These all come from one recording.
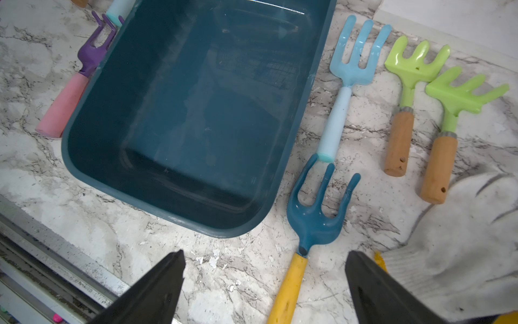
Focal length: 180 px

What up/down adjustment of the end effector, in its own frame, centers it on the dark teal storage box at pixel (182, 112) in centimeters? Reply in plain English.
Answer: It's 2.7 cm up.
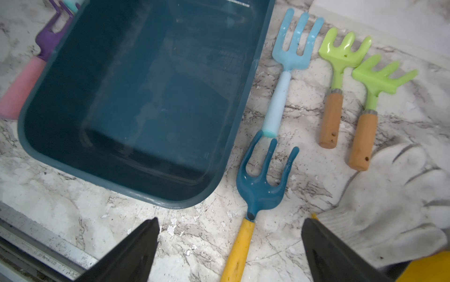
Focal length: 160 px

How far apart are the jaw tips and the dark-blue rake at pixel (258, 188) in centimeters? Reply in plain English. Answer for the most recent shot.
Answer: Looks like 13.2 cm.
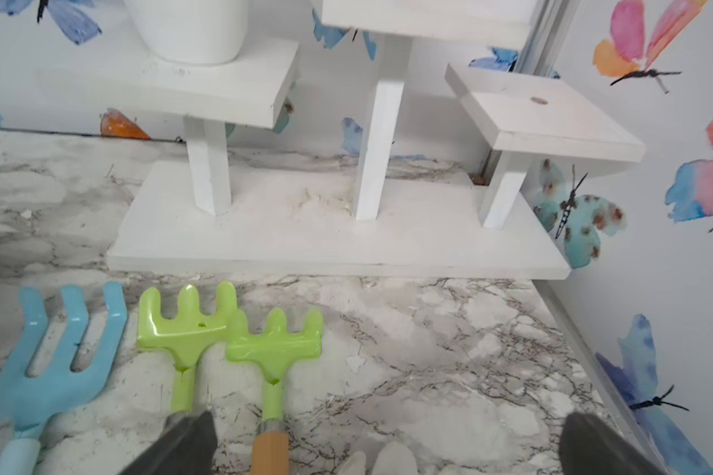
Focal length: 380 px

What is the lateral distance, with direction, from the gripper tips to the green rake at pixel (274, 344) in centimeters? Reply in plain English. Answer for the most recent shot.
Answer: Close to 8.2 cm left.
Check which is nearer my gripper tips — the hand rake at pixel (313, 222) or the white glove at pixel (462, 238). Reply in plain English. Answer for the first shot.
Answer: Go with the hand rake.
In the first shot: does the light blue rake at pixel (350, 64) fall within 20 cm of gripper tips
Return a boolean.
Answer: false
